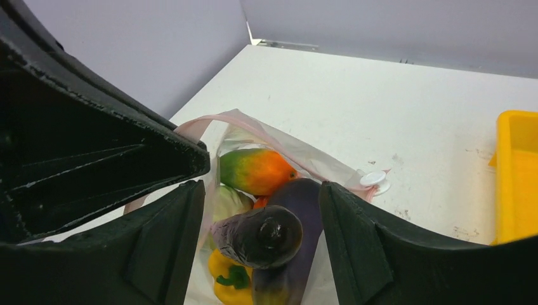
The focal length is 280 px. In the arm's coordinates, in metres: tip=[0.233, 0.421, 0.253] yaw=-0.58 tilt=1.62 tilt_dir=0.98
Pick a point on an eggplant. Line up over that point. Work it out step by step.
Eggplant: at (256, 236)
Where the gripper would land: (276, 221)
Gap right in the picture ~ -0.014 m
Gap up in the picture ~ -0.008 m
Picture right, in the arm's axes = (cos(yaw), sin(yaw)) = (cos(-0.58), sin(-0.58)) = (0.836, -0.548)
Picture up, in the arm's axes = (-sin(yaw), cos(yaw)) = (0.548, 0.836)
Move = gap right * picture right + gap up * picture up = -0.014 * (0.836, -0.548) + (-0.008) * (0.548, 0.836) = (-0.016, 0.001) m
Goal = tip + move = (0.233, 0.421) + (-0.016, 0.001) = (0.217, 0.422) m
Distance to move = sqrt((-0.016)**2 + 0.001**2) = 0.016 m
Lined up before moving (within 0.02 m)? 0.016 < 0.02, so yes
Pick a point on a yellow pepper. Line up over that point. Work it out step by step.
Yellow pepper: at (230, 273)
Where the gripper would land: (276, 221)
Gap right in the picture ~ -0.073 m
Gap up in the picture ~ 0.013 m (measured in the arm's xy plane; from this camera angle, the point appears below the landing spot)
Picture right, in the arm's axes = (cos(yaw), sin(yaw)) = (cos(-0.58), sin(-0.58)) = (0.836, -0.548)
Picture up, in the arm's axes = (-sin(yaw), cos(yaw)) = (0.548, 0.836)
Move = gap right * picture right + gap up * picture up = -0.073 * (0.836, -0.548) + 0.013 * (0.548, 0.836) = (-0.054, 0.051) m
Goal = tip + move = (0.233, 0.421) + (-0.054, 0.051) = (0.179, 0.472) m
Distance to move = sqrt((-0.054)**2 + 0.051**2) = 0.074 m
Lined up before moving (within 0.02 m)? 0.074 >= 0.02, so no
